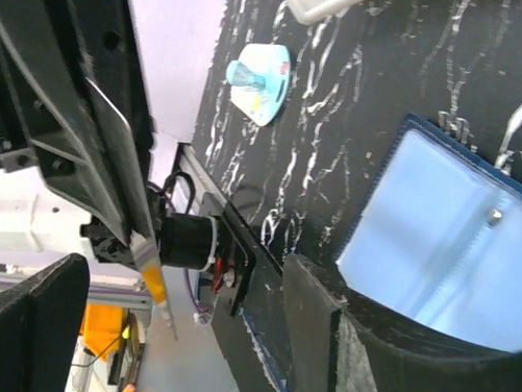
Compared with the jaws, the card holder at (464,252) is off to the right.
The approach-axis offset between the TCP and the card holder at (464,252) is 1.1 inches.
